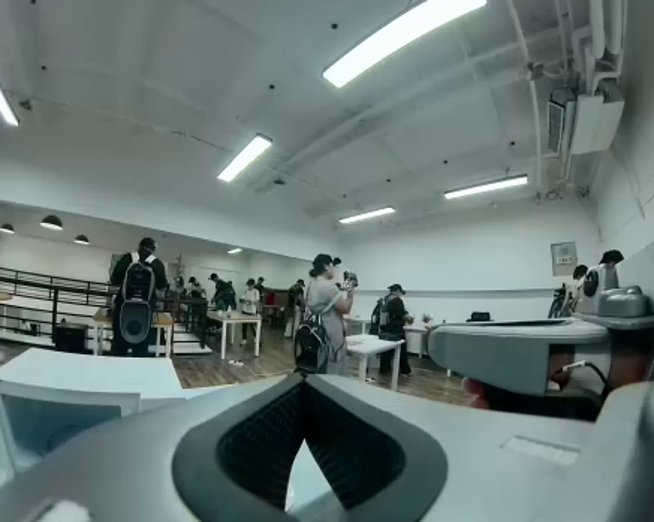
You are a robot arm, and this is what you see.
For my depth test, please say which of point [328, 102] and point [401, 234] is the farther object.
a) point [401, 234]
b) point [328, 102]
a)
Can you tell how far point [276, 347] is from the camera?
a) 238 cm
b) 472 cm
b)
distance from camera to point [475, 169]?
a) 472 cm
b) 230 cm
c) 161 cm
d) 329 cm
d)
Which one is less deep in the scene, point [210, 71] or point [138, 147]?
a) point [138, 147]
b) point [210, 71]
b)
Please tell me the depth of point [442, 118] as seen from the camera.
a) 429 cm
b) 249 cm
b)
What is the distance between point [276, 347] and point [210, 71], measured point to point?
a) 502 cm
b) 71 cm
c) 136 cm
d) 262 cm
a)
